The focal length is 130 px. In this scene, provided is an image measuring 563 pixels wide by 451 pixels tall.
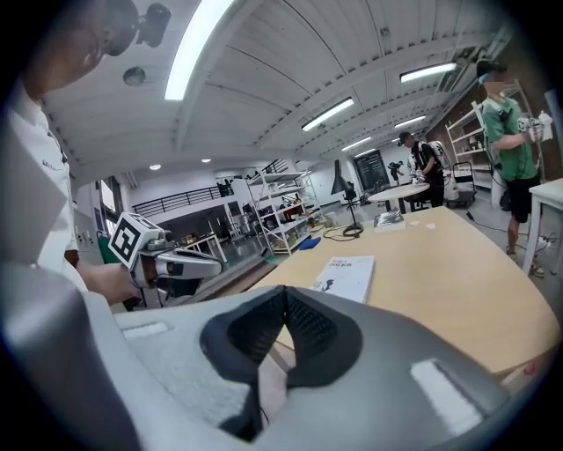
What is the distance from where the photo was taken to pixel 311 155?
5252 mm

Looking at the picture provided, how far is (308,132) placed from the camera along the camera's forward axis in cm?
332.8

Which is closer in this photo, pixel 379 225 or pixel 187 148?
pixel 379 225

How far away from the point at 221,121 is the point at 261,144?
49.48 inches

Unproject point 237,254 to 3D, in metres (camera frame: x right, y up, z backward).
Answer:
(-1.212, -0.875, -3.314)

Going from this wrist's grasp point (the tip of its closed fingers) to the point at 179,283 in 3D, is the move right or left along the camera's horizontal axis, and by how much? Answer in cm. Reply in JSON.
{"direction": "left", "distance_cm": 18.1}

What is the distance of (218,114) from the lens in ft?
5.463

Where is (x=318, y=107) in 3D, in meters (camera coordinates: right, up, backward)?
(0.720, 2.378, -2.250)

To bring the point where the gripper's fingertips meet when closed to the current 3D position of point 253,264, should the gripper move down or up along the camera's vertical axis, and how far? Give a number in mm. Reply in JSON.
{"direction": "down", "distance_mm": 780}

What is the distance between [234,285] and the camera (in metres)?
1.997

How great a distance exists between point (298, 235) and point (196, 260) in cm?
314.7

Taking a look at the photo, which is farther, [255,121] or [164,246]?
[255,121]

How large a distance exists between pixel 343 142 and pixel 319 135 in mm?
1805

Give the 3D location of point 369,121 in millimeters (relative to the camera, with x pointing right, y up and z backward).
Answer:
(2721, 3169, -3225)

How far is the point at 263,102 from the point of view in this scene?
177.2 centimetres

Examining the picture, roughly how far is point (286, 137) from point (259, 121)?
1212 mm

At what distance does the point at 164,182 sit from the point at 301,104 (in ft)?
24.660

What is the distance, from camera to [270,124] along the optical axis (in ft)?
8.156

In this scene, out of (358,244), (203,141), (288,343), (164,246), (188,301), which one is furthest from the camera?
(203,141)

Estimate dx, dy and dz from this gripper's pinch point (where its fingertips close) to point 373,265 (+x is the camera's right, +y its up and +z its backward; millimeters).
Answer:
(334, -112, -317)

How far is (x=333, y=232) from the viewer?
3.252ft

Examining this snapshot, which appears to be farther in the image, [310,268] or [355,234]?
[355,234]

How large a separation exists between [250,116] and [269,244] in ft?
8.770

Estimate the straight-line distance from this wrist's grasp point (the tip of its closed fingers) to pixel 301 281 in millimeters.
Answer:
459

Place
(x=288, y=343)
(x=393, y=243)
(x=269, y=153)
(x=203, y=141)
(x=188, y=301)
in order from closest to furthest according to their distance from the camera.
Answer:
(x=288, y=343)
(x=393, y=243)
(x=188, y=301)
(x=203, y=141)
(x=269, y=153)

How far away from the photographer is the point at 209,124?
5.927ft

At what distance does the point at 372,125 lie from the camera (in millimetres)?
3573
